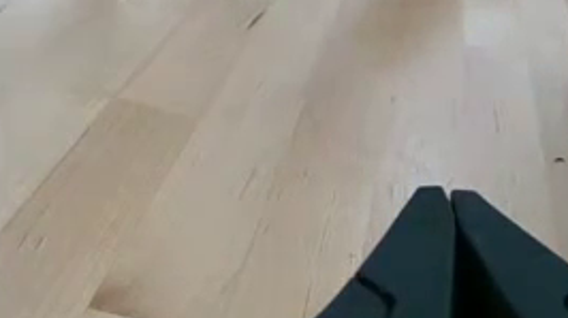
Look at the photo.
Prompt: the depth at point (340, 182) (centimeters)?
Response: Along the camera's viewing axis, point (340, 182) is 33.8 centimeters out.

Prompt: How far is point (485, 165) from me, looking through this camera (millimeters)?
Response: Looking through the camera, point (485, 165) is about 365 millimeters away.

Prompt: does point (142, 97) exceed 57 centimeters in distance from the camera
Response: no

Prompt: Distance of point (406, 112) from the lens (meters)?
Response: The distance from the camera to point (406, 112) is 0.397 meters.

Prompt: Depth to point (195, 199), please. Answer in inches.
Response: In camera coordinates, point (195, 199) has a depth of 12.5 inches.

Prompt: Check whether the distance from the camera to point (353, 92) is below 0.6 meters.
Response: yes

